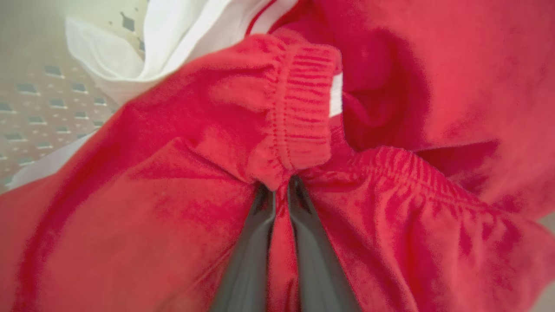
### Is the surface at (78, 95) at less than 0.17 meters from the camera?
Yes

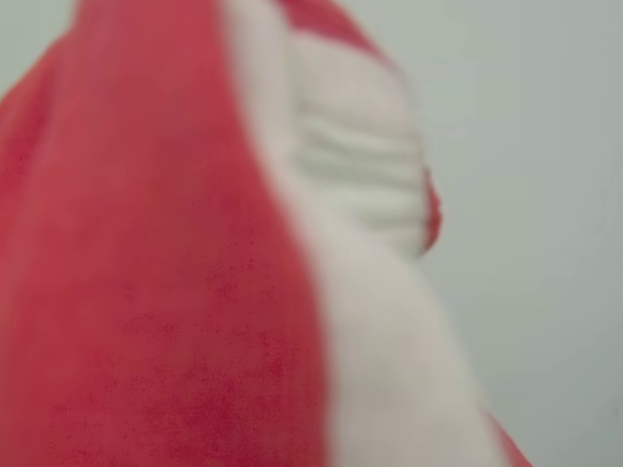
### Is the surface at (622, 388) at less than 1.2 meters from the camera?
Yes

